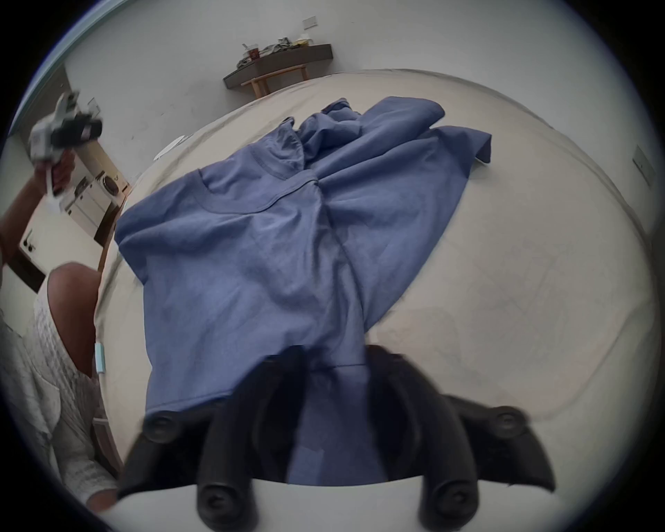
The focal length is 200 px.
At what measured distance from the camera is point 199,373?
0.11 m

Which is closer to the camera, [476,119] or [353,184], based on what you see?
[353,184]

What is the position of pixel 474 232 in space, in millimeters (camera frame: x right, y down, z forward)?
(114, -27, 129)

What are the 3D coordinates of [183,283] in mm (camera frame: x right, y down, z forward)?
(-135, 16, 147)

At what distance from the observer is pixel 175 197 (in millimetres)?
158

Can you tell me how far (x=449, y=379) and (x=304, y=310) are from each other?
0.314ft

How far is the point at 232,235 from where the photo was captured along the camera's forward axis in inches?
6.02

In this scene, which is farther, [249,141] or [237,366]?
[249,141]

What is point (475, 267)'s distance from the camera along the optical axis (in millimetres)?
115

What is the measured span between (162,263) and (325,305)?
0.17 m

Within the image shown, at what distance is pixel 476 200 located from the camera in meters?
0.15

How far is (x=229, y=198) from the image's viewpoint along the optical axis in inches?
6.67

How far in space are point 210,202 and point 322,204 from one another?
115 mm

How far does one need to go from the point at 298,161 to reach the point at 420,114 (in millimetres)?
156

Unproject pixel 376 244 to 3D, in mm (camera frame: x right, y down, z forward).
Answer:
(32, -16, 138)

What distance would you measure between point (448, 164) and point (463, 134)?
43 mm

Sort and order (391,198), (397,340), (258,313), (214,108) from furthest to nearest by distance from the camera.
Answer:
(214,108) → (391,198) → (258,313) → (397,340)

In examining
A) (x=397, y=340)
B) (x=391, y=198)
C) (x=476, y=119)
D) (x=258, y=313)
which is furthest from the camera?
(x=476, y=119)

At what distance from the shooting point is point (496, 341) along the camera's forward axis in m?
0.09

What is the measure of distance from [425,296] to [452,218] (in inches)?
2.96

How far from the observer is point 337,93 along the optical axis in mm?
424

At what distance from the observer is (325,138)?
0.19m

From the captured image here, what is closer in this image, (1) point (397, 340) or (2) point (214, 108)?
(1) point (397, 340)
